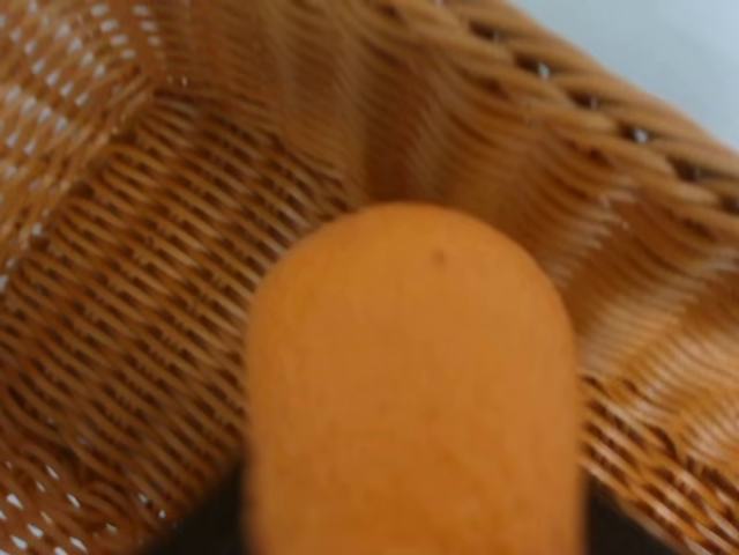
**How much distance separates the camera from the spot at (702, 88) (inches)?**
I'd say 8.0 inches.

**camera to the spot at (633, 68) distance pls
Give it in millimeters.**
It's about 207 millimeters away.

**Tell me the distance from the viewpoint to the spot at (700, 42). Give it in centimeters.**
It's 20.5 centimeters away.

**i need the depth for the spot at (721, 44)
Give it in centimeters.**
20.4 centimeters.

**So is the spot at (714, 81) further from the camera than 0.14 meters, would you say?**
yes

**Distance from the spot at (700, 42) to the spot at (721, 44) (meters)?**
I'd say 0.006 meters.

